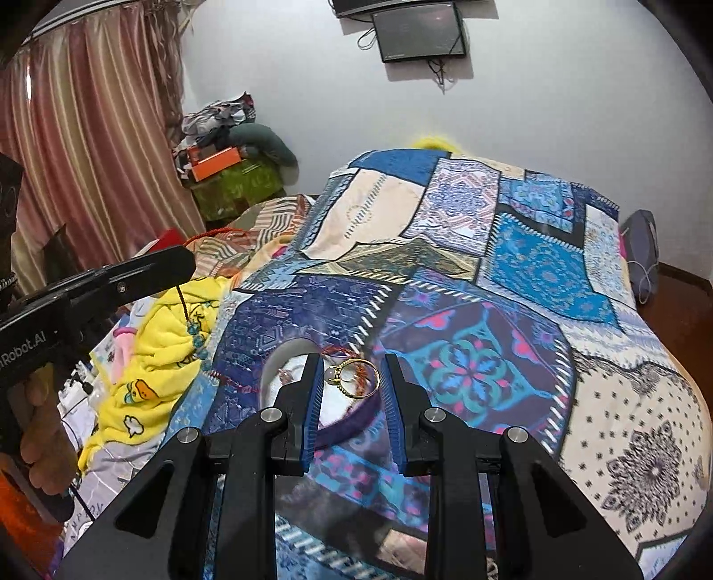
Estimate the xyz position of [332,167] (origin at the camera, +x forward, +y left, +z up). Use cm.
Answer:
(153.6, 9.1, 76.9)

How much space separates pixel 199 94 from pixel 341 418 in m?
2.368

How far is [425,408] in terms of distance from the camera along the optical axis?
8.4cm

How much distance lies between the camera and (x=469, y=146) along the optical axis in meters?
1.103

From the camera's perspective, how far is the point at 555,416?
16.5 cm

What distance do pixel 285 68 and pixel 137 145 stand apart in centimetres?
106.4

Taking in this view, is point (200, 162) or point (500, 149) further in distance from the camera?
point (200, 162)

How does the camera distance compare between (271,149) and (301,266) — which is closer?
(301,266)

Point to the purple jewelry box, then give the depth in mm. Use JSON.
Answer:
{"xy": [347, 429], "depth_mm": 197}

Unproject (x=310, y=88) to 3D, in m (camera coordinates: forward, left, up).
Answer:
(1.212, 0.206, 1.157)

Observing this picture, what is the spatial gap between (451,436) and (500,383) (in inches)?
6.64

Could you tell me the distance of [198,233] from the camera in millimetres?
1661

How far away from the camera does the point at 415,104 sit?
1.075 m

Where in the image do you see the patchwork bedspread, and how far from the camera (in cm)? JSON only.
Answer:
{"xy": [513, 277], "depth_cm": 38.2}

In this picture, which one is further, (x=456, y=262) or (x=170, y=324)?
(x=170, y=324)

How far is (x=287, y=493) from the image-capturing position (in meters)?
0.169

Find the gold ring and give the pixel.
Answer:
(357,378)

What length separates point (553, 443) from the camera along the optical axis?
0.154 metres

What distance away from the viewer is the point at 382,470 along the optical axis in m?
0.182

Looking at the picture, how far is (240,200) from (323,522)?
4.270ft
